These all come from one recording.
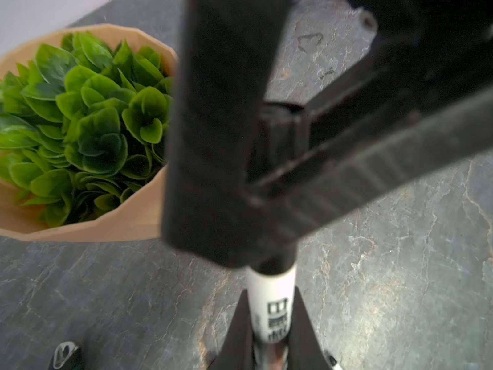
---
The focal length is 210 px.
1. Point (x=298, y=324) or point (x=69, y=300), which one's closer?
point (x=298, y=324)
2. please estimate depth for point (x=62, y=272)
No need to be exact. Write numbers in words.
nine inches
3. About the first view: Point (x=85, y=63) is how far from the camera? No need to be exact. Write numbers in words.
five inches
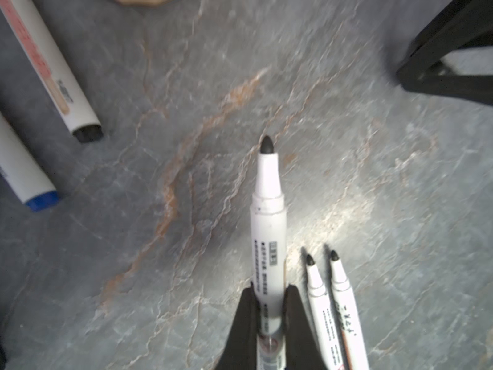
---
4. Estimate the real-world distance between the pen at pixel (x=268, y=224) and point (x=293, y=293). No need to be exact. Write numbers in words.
one inch
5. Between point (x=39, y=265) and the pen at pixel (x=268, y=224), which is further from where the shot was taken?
point (x=39, y=265)
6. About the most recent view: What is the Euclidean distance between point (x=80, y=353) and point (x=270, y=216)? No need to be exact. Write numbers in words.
six inches
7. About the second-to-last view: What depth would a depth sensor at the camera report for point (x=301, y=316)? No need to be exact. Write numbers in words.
three inches
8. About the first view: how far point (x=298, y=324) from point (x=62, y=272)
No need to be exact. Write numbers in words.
ten inches
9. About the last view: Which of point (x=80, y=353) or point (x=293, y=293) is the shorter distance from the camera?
point (x=293, y=293)
